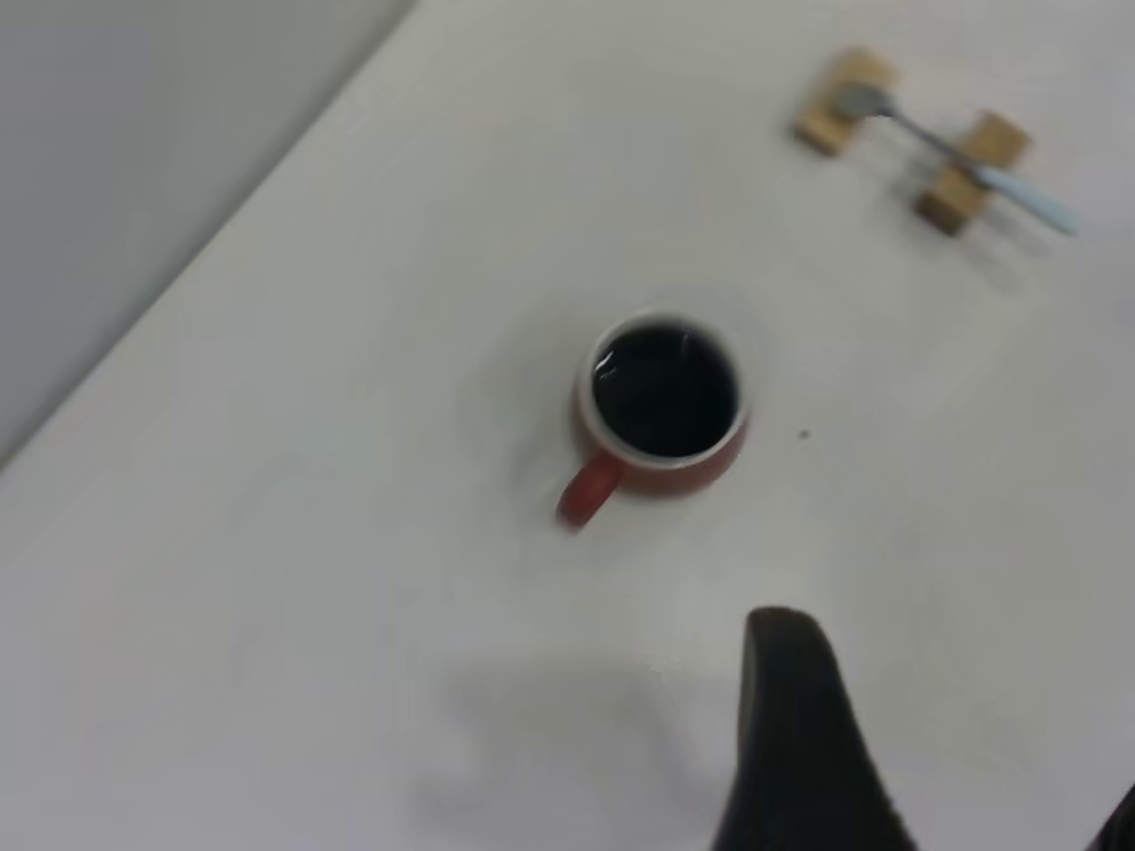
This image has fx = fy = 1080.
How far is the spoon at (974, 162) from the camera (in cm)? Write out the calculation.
Real span ≈ 14.8 cm
Opposite edges: (839, 90), (1074, 215)
Apparent span = √((1074 − 839)² + (215 − 90)²) = 266 px
Depth = focal length × real span ÷ apparent span = 1080 × 14.8 ÷ 266 = 60.1 cm
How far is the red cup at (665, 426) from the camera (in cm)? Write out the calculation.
Real span ≈ 8.1 cm
Opposite edges: (574, 413), (743, 437)
Apparent span = √((743 − 574)² + (437 − 413)²) = 171 px
Depth = focal length × real span ÷ apparent span = 1080 × 8.1 ÷ 171 = 51.2 cm
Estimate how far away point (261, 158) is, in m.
0.65
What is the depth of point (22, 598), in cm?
61.3
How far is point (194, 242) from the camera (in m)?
0.65
